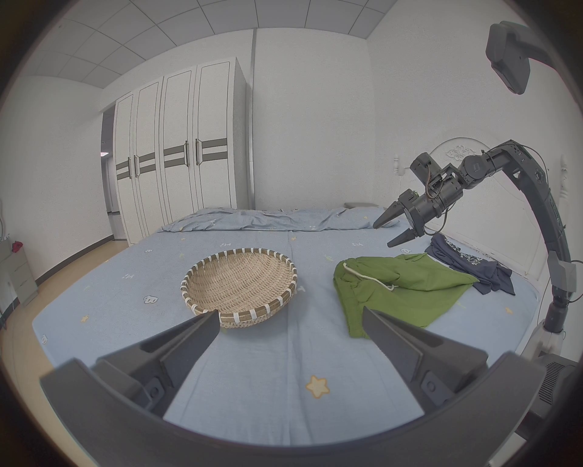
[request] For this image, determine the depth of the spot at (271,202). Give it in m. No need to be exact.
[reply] 1.91 m or so.
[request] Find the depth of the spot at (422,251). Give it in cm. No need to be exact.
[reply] It's 60 cm away.
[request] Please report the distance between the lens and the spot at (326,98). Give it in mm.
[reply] It's 1520 mm away.
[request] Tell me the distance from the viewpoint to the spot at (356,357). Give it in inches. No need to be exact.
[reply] Roughly 9 in.
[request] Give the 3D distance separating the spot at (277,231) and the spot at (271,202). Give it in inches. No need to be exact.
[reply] ~44 in
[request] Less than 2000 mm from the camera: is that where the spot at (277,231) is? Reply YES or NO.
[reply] YES
